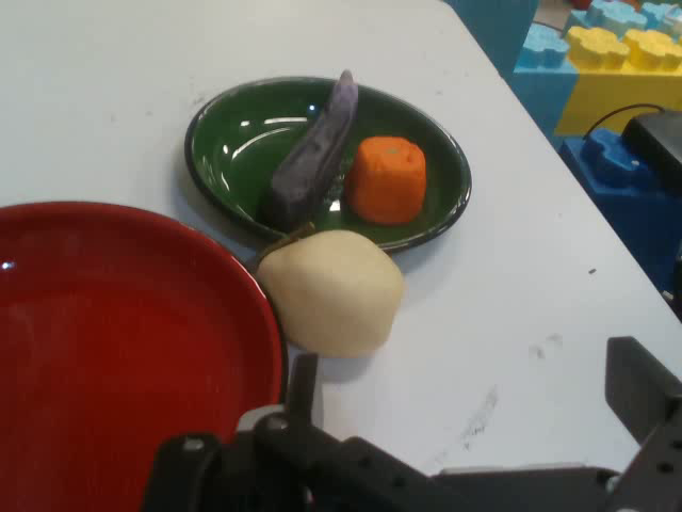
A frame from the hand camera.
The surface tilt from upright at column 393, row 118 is 40 deg.
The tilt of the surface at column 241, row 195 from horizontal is 4 deg.
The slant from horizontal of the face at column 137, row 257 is 41 deg.
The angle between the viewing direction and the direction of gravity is 46 deg.
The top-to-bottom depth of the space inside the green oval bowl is 2.9 centimetres.
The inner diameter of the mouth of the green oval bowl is 21.2 centimetres.
